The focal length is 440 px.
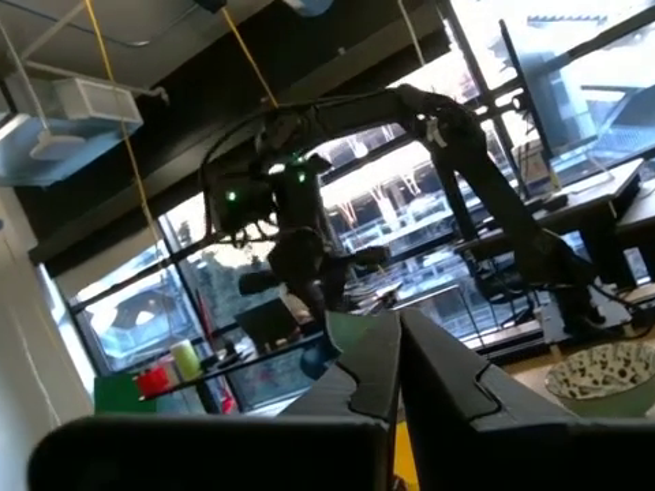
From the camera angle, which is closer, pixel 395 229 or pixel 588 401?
pixel 588 401

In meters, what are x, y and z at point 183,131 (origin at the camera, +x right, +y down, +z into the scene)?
(-1.168, -0.930, 3.702)

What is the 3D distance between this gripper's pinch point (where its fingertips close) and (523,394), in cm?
4.8

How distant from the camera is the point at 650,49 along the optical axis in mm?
2590

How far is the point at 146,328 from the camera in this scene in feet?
13.909

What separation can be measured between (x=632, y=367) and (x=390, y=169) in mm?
2891

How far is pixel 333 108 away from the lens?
1.915ft

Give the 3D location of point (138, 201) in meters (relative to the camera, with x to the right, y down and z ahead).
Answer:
(-1.623, -0.382, 3.933)

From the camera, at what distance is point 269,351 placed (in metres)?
2.484

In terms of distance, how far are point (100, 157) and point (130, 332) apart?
1.628 metres

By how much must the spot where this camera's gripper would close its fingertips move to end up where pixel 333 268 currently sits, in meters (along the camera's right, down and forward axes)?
(-0.010, 0.008, 0.444)

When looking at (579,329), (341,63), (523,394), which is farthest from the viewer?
(341,63)

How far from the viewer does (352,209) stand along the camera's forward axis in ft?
11.291

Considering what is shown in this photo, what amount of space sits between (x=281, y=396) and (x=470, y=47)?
303.9cm

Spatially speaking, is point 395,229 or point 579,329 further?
point 395,229

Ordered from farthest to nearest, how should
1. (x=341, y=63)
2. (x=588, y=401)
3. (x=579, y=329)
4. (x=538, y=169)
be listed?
(x=341, y=63)
(x=538, y=169)
(x=579, y=329)
(x=588, y=401)

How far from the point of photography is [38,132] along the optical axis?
332.5 cm

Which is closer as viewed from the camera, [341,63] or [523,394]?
[523,394]

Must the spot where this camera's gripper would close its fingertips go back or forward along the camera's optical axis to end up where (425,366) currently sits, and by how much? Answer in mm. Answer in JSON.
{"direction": "back", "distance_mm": 32}

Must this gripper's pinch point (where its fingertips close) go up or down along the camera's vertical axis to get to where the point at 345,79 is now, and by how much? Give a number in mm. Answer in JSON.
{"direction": "up", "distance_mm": 1211}

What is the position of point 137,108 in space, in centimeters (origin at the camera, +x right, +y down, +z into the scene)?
(-156.8, -113.5, 377.3)

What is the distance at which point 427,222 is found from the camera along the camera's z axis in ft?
10.558

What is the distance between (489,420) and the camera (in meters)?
0.054

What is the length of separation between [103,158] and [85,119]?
719 millimetres

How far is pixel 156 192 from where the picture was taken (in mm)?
3870

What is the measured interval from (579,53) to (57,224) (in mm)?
4487

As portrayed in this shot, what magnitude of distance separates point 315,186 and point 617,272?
0.868 metres
